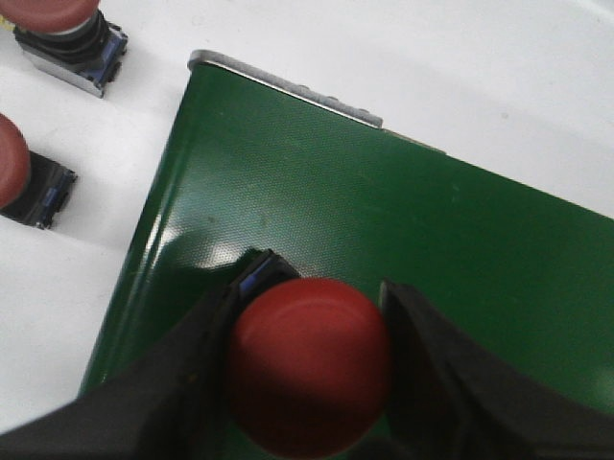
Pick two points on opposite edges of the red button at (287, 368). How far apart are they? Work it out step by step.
Physical size ≈ 3.6 cm
Opposite edges: (225, 368), (389, 368)
Size in the image = 389 - 225 = 164 px
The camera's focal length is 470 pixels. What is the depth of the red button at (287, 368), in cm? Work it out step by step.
Depth = focal length * physical size / size in the image = 470 * 3.6 / 164 = 10.3 cm
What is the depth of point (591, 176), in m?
0.31
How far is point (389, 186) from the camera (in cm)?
19.6
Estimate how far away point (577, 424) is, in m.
0.07
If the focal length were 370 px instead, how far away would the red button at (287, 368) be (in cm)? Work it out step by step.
Depth = focal length * physical size / size in the image = 370 * 3.6 / 164 = 8.1 cm
